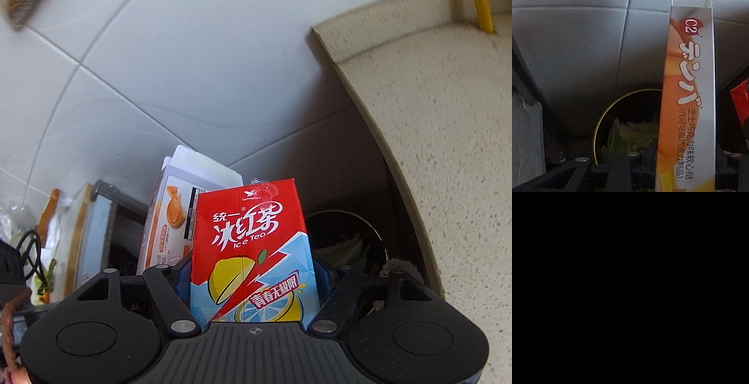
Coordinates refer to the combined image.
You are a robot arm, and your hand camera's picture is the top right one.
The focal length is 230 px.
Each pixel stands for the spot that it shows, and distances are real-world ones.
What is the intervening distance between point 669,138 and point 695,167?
1.6 cm

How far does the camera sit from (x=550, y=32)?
29.0 cm

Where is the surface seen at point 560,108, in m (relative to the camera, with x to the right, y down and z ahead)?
(-0.161, 0.027, 0.520)

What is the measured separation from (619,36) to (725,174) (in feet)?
0.82

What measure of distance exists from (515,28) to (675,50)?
0.25 meters

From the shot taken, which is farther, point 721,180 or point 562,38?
point 562,38

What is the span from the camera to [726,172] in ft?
0.29

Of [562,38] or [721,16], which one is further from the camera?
[562,38]

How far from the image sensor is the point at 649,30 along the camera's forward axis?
296mm

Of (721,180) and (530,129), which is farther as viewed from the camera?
(530,129)

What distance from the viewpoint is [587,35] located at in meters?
0.30

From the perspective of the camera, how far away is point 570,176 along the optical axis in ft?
0.30

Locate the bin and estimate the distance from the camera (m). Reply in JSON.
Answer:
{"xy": [620, 122], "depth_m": 0.479}

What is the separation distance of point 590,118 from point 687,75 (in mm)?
510

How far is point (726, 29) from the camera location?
291 mm

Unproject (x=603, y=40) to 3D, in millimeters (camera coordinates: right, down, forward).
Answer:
(-39, -74, 314)

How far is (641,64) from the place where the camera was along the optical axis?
0.38m

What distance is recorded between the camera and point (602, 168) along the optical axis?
0.10m
